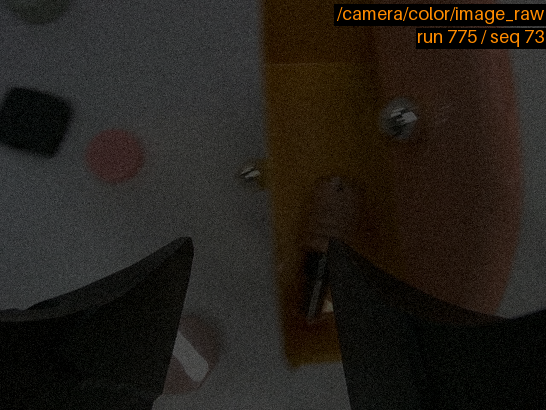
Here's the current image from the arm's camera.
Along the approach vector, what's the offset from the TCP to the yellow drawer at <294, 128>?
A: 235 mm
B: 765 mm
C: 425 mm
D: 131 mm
D
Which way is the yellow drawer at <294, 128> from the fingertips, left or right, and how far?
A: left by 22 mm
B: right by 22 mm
B
